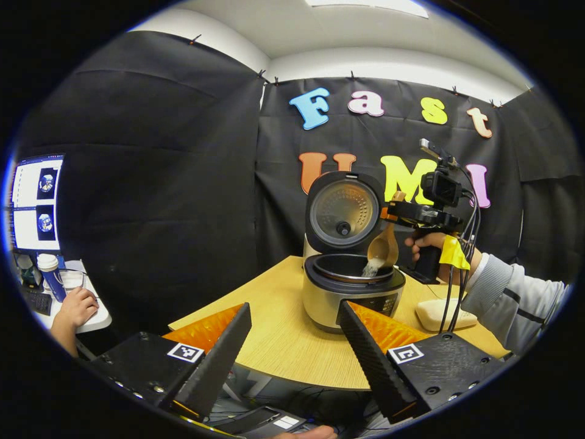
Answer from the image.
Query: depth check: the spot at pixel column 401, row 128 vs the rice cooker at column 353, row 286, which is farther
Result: spot at pixel column 401, row 128
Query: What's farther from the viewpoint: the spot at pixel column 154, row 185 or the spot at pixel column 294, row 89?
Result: spot at pixel column 294, row 89
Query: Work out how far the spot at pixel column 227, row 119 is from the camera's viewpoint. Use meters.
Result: 0.871
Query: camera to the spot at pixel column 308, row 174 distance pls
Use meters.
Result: 1.066
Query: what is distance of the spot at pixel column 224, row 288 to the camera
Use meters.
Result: 0.953
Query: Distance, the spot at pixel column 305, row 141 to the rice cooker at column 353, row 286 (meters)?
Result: 0.990
